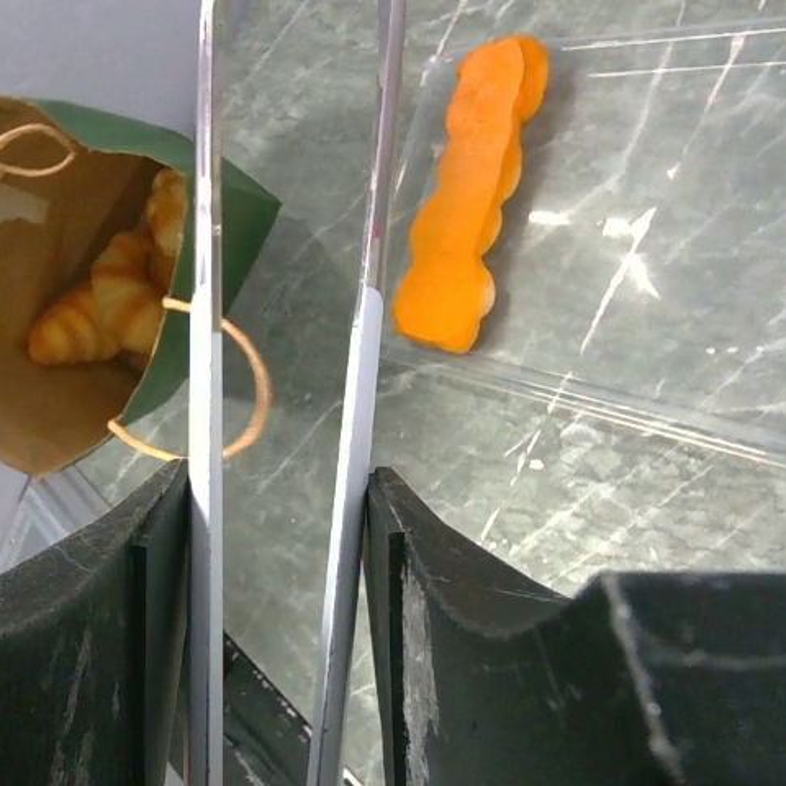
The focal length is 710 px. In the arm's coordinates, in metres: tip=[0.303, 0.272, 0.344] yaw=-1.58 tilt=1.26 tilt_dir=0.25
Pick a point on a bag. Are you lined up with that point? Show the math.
Bag: at (45, 167)
Where the gripper would land if lowered straight down: (283, 478)
Offset right in the image ~ -0.281 m
Offset up in the image ~ 0.240 m
Image right, in the arm's axes = (cos(yaw), sin(yaw)) = (cos(-1.58), sin(-1.58)) = (-0.009, -1.000)
Image up, in the arm's axes = (-sin(yaw), cos(yaw)) = (1.000, -0.009)
Move = offset right * image right + offset up * image up = -0.281 * (-0.009, -1.000) + 0.240 * (1.000, -0.009) = (0.243, 0.279) m
Goal = tip + move = (0.303, 0.272) + (0.243, 0.279) = (0.546, 0.551) m
Distance to move = sqrt(0.243**2 + 0.279**2) = 0.370 m
Lined up (within 0.02 m)? 0.370 >= 0.02, so no
